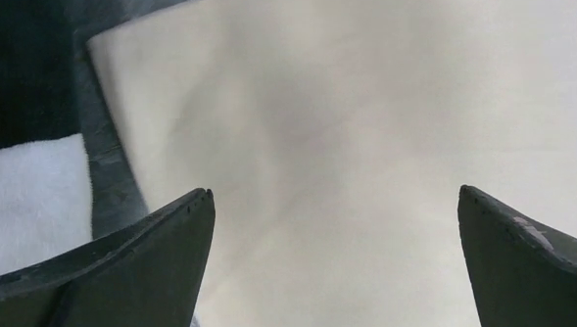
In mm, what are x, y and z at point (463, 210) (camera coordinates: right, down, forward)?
(59, 16, 137)

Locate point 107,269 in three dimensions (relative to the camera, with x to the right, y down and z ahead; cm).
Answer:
(-3.4, 2.0, 8.6)

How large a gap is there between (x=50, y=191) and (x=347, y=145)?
0.134m

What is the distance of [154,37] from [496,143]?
0.634ft

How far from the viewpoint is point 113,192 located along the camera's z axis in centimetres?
22.6

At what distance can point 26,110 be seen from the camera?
6.52 inches

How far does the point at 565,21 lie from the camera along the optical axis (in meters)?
0.228

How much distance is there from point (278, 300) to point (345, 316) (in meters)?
0.038

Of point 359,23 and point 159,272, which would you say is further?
point 359,23

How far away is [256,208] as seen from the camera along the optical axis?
227 mm

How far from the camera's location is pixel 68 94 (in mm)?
178

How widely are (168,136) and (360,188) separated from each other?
10.4 centimetres

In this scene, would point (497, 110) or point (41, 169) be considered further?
point (497, 110)

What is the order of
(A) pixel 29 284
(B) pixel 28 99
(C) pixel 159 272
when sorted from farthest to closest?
(B) pixel 28 99
(C) pixel 159 272
(A) pixel 29 284

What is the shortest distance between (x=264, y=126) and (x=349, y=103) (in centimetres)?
4.7

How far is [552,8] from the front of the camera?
228 mm

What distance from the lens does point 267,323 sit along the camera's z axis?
0.232m

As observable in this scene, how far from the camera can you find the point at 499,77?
229mm

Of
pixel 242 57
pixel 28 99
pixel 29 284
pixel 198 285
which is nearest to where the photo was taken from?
pixel 29 284

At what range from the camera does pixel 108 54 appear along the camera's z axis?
21.6cm

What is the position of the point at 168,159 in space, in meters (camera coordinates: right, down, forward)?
(-0.059, -0.003, 0.223)

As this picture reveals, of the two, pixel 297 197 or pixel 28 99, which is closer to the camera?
pixel 28 99

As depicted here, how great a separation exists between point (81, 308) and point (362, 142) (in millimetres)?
171
